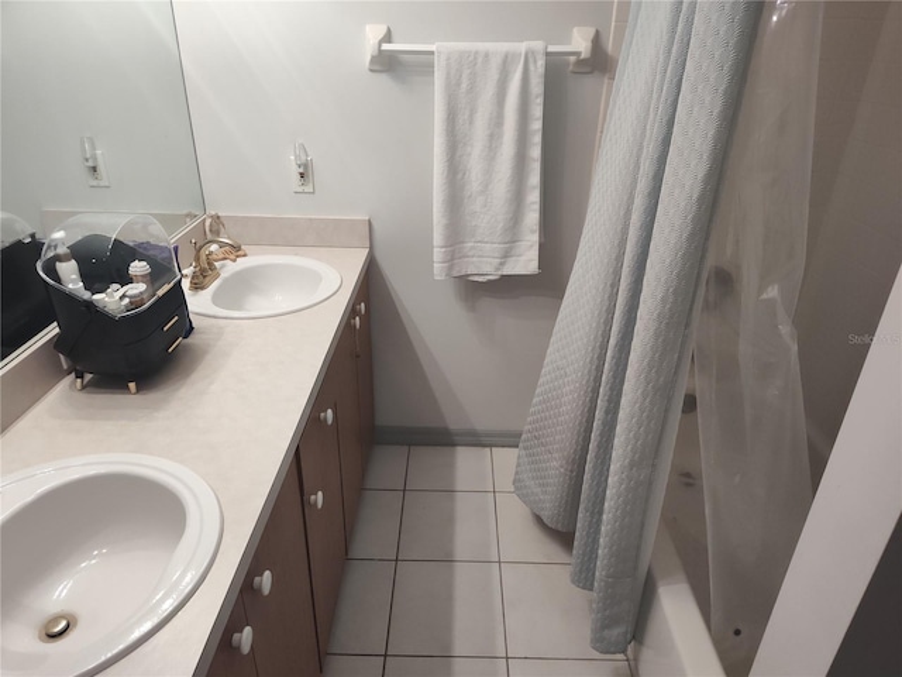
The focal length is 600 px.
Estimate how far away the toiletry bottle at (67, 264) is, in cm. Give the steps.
Edge pixels: (57, 230), (85, 298)
True size ≈ 13.8 cm
Apparent size = √((85 - 57)² + (298 - 230)²) = 74 px
Distance from the camera = focal length · true size / apparent size = 600 · 13.8 / 74 = 111.9 cm
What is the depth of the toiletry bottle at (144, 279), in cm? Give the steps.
Edge pixels: (136, 260), (146, 303)
True size ≈ 8.6 cm
Apparent size = √((146 - 136)² + (303 - 260)²) = 44 px
Distance from the camera = focal length · true size / apparent size = 600 · 8.6 / 44 = 117.3 cm
